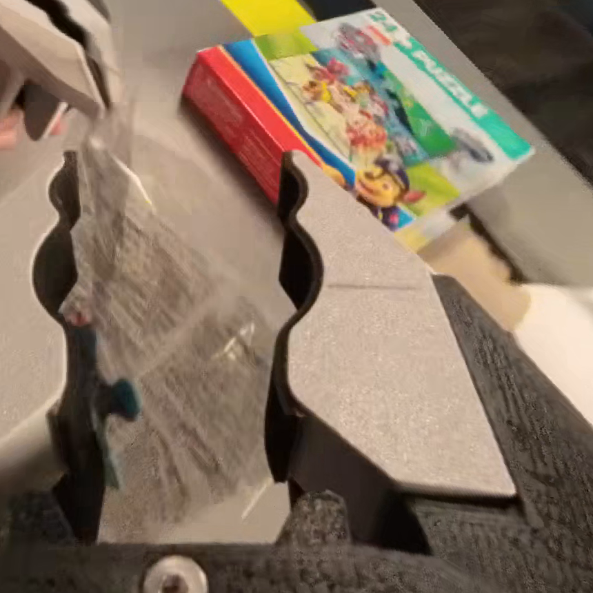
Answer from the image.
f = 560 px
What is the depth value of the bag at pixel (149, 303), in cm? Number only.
16.5

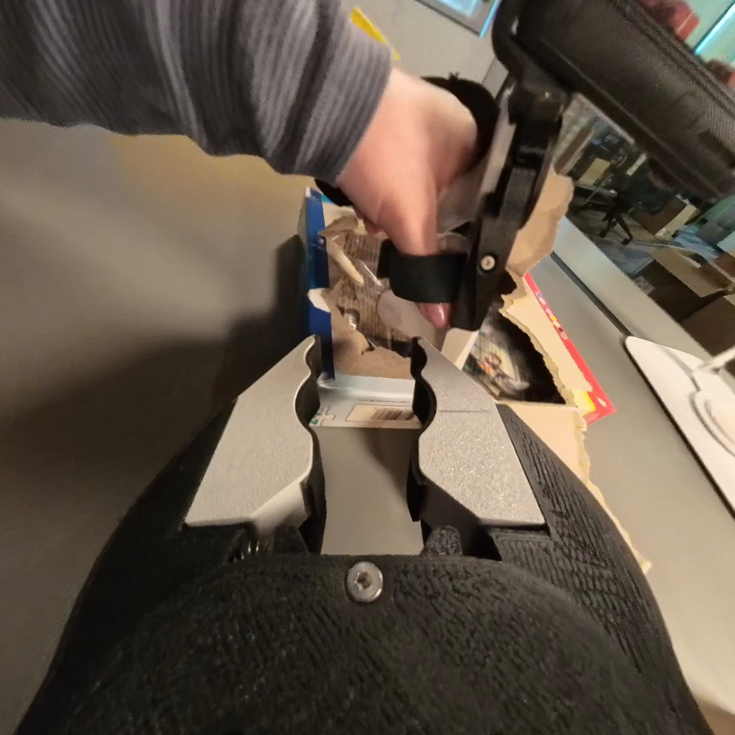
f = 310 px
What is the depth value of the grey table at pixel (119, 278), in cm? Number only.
18.3

